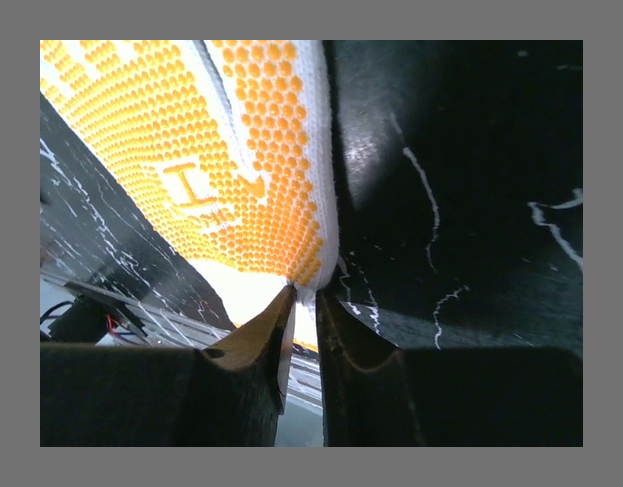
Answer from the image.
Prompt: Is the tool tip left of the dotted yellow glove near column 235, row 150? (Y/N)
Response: N.

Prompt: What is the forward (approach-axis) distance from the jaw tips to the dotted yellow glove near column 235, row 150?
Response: The forward distance from the fingertips along the tool axis to the dotted yellow glove near column 235, row 150 is 0.012 m.

